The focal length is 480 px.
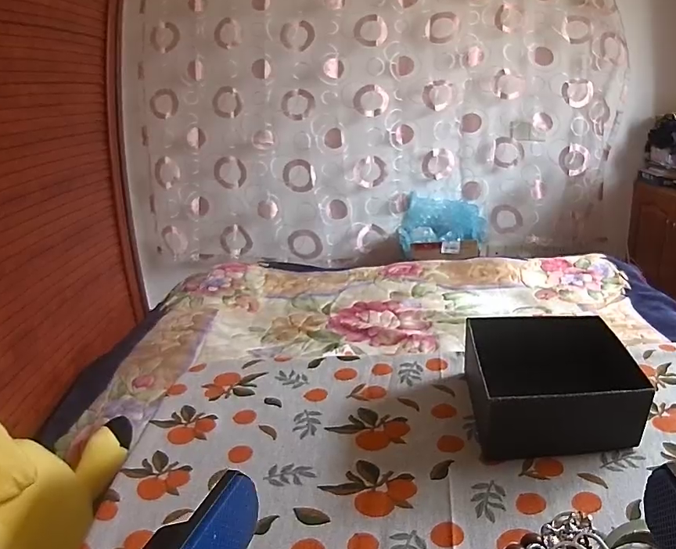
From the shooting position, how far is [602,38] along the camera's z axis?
5.996 ft

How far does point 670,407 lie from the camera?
0.336 meters

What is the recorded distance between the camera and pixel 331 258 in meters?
2.274

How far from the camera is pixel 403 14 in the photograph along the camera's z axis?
1.905 m

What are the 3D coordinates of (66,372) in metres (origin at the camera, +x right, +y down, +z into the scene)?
(-0.627, 0.191, 0.949)

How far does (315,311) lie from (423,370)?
2.932 ft

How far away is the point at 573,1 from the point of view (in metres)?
1.790

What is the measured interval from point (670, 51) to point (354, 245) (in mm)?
1882

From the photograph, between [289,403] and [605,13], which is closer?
[289,403]

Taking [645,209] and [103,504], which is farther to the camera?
[645,209]

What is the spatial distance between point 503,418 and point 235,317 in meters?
1.059

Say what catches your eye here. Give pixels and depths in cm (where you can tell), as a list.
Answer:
- floral quilt (390,306): 132.1 cm
- open black box (555,388)

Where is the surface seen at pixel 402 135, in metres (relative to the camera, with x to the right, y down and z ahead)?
(0.268, -0.628, 2.098)

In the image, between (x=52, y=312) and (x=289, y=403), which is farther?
(x=52, y=312)

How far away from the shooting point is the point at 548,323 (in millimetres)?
400

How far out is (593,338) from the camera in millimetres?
390

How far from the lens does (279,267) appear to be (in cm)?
161.1

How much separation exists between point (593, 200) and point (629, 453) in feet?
6.886
